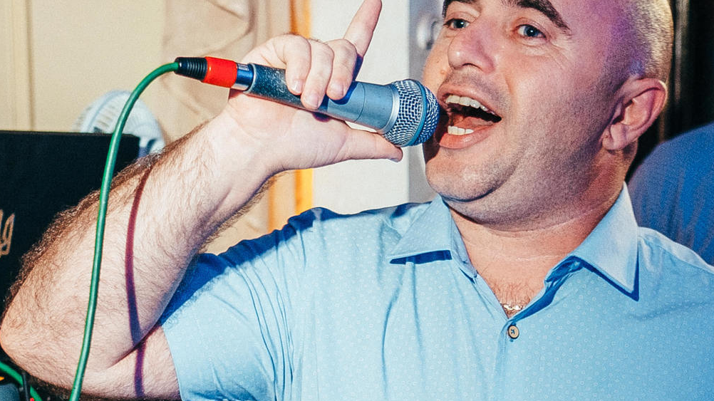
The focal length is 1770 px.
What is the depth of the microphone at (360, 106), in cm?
131.5
